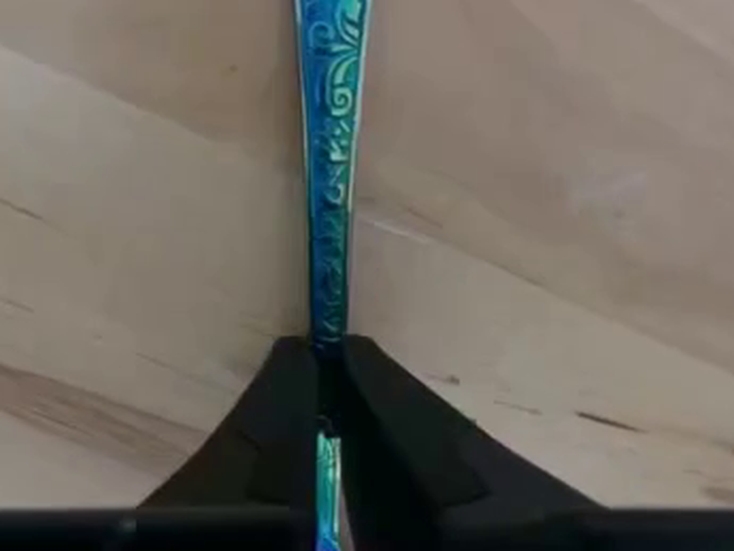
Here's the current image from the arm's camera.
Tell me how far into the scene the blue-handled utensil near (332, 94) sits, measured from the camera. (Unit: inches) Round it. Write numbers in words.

four inches

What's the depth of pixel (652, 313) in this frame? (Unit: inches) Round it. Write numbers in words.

five inches

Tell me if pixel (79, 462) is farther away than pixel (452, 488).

yes

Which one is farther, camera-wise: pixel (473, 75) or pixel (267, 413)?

pixel (473, 75)

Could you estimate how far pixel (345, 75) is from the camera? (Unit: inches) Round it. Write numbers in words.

four inches

